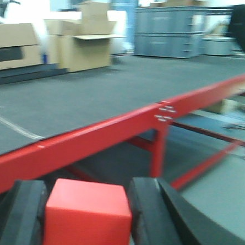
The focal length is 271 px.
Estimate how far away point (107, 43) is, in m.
1.965
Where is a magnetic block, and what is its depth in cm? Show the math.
Position in the image: (88, 234)
Edges: (45, 220), (130, 228)
Apparent size = √((130 − 45)² + (228 − 220)²) = 85 px
Physical size ≈ 3.1 cm
Depth = focal length × physical size / apparent size = 271 × 3.1 / 85 = 9.9 cm
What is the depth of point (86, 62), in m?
1.885
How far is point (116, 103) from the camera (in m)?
1.167
